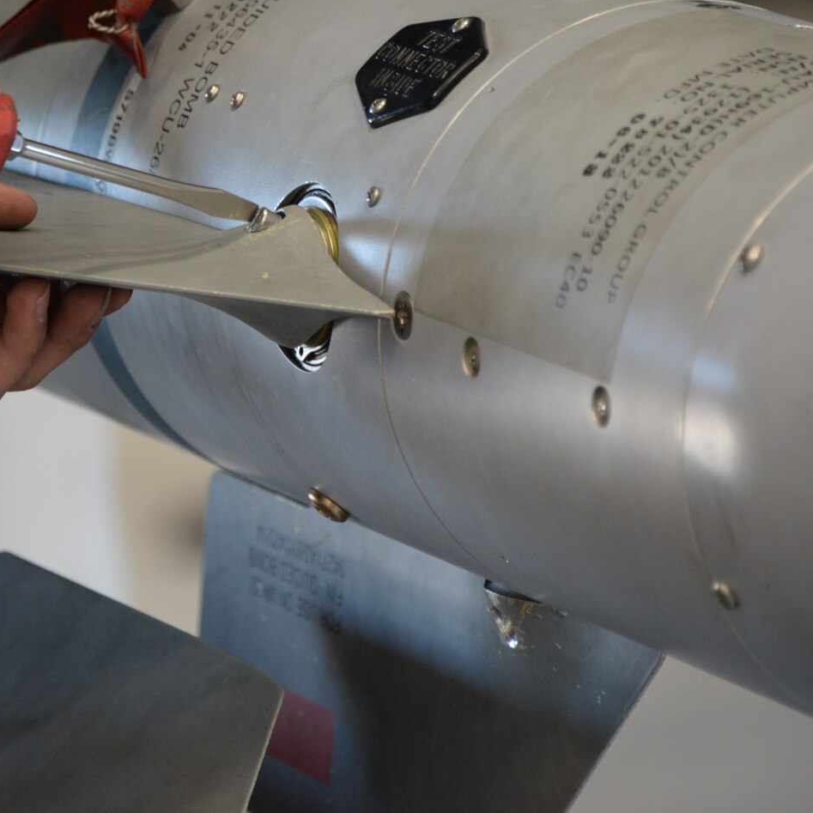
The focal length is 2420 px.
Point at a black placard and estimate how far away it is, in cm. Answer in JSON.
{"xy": [418, 67], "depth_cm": 91.6}
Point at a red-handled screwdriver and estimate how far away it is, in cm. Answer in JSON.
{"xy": [6, 142], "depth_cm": 88.4}
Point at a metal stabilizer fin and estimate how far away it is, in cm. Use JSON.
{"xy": [150, 259], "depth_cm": 87.0}
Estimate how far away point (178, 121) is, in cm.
99.4
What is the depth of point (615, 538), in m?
0.820
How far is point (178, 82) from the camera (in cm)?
100.5
